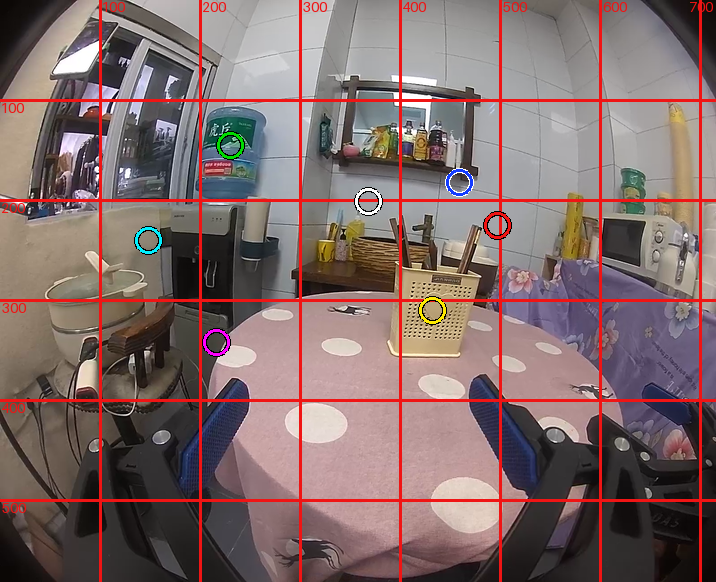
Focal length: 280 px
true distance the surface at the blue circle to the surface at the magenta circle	1408 millimeters.
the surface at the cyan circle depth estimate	810 millimeters.
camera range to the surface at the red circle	1340 millimeters.
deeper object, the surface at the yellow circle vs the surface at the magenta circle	The surface at the magenta circle.
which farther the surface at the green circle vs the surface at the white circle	The surface at the white circle.
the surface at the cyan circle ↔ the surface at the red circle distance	1675 millimeters.
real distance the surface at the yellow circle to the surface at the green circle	936 millimeters.
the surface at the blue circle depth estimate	1317 millimeters.
